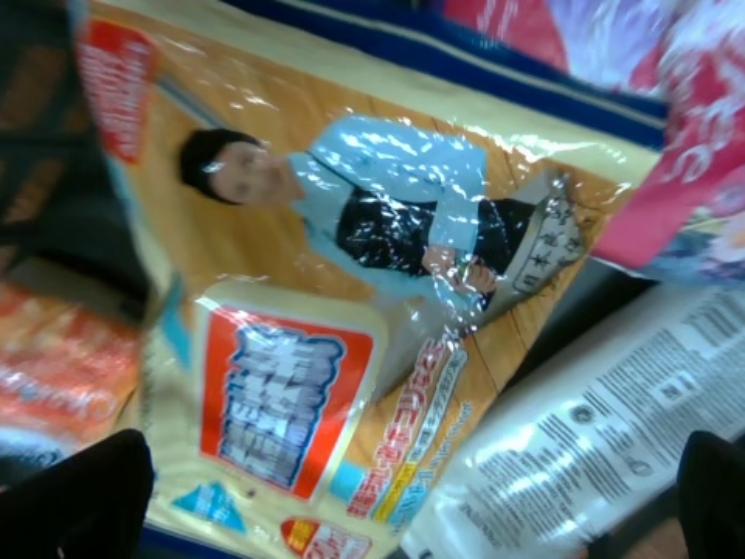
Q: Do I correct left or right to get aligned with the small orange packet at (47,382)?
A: Left
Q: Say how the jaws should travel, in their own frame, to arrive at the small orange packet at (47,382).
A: Left 4.7 in, down 1.3 in, forward 2.5 in
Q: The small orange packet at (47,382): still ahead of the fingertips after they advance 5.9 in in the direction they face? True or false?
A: False
